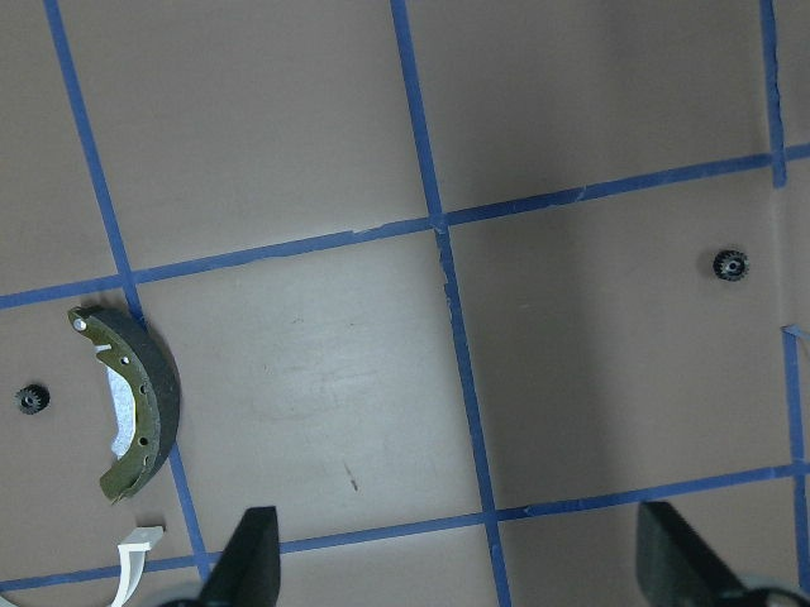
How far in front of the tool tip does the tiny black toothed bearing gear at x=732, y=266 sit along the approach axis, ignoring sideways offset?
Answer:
About 272mm.
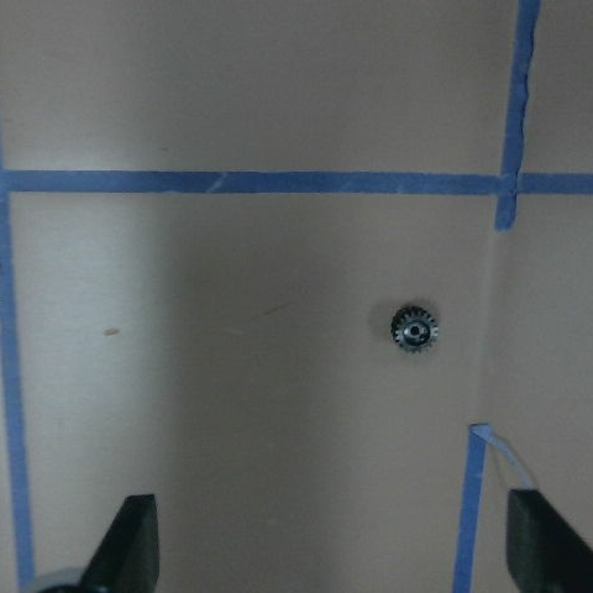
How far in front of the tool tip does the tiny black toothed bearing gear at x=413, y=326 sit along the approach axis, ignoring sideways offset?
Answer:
About 130mm.
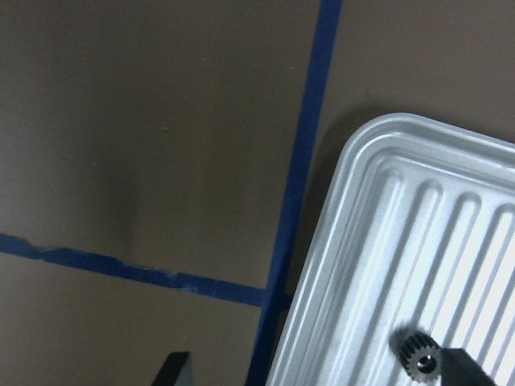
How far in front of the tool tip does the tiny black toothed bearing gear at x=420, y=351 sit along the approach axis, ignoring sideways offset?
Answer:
About 44mm.
